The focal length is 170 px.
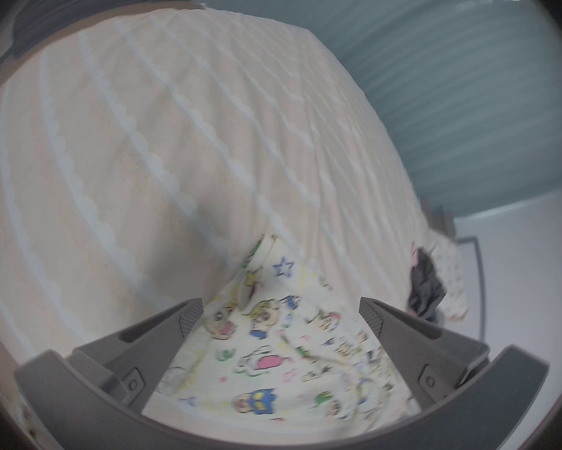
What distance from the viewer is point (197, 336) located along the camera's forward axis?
0.12 meters

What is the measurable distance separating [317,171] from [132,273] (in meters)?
0.29

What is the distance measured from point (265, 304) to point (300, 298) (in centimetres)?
4.7

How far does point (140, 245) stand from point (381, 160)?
76.8 cm

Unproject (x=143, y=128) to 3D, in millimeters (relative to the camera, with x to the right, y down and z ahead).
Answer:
(-150, -103, 131)

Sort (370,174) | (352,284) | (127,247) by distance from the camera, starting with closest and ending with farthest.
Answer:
(127,247), (352,284), (370,174)

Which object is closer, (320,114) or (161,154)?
(161,154)

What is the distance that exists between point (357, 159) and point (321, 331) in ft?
1.36

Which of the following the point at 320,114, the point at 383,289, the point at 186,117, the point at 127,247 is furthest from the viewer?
the point at 383,289

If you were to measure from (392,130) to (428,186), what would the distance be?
0.68 m

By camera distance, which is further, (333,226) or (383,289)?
(383,289)

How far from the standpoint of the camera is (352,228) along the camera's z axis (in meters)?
0.33

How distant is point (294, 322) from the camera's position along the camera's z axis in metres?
0.17

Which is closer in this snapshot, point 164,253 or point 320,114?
point 164,253

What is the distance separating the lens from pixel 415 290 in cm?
55.5

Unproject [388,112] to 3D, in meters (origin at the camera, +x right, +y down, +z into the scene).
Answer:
(0.820, -0.851, 0.975)

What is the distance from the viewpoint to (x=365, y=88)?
927mm

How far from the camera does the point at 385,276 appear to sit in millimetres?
411

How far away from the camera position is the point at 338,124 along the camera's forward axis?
0.40 meters

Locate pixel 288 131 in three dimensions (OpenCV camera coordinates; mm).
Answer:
(13, -162, 264)

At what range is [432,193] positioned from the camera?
4.196ft

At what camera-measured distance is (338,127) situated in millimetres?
395

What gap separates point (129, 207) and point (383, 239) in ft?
1.79
